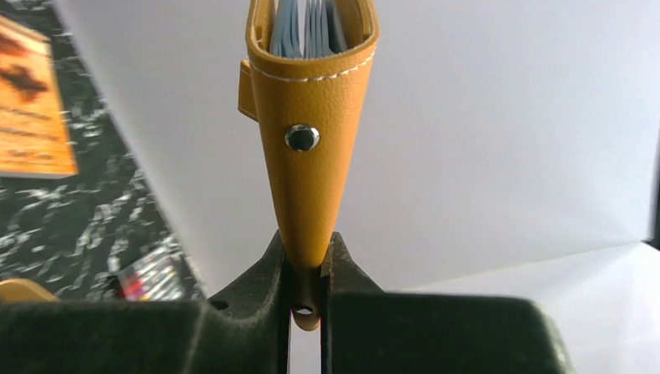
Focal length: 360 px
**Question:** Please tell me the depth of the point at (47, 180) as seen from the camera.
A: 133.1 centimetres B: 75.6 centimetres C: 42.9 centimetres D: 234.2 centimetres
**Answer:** C: 42.9 centimetres

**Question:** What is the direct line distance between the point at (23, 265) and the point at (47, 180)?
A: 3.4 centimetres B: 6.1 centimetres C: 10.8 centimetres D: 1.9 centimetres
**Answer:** C: 10.8 centimetres

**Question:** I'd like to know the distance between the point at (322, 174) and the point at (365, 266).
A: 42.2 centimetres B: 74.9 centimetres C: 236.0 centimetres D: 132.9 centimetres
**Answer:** B: 74.9 centimetres

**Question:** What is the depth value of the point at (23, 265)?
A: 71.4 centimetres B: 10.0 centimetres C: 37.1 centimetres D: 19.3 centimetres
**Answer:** C: 37.1 centimetres

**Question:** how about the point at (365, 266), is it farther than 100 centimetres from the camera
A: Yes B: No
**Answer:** B: No

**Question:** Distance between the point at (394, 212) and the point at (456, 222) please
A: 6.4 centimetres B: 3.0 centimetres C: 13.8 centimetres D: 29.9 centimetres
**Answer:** C: 13.8 centimetres

